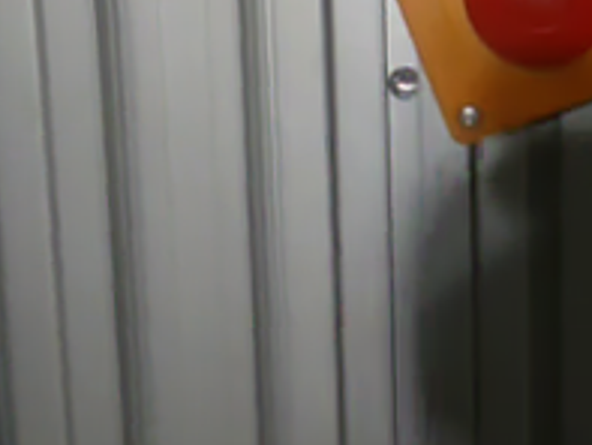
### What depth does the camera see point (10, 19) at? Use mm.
Approximately 447 mm.

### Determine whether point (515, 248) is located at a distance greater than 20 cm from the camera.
Yes

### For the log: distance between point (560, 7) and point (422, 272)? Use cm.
Roughly 13.3 cm in a straight line.

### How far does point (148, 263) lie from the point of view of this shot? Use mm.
Close to 462 mm.

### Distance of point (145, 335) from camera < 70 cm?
Yes

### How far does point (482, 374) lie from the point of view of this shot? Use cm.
That's 45.6 cm.

